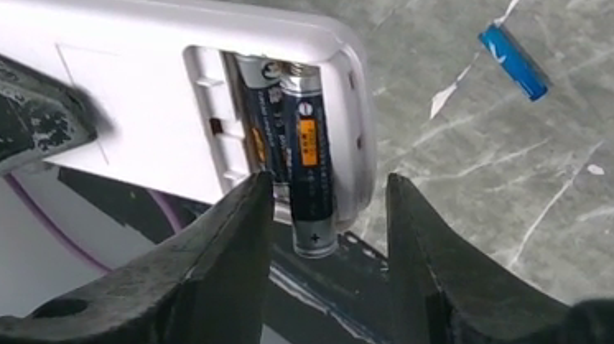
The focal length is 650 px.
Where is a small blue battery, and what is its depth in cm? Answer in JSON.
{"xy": [496, 41], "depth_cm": 31.6}
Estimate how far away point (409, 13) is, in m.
0.336
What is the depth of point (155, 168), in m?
0.159
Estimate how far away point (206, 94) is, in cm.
14.0
